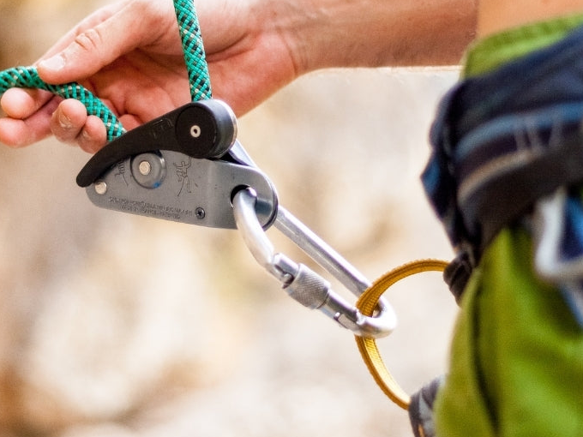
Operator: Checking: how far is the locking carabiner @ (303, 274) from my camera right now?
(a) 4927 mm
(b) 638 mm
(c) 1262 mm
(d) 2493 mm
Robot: b
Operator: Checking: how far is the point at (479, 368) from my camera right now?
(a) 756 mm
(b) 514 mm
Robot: b
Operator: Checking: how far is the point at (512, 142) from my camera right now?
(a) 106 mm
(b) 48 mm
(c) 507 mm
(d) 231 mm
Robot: c
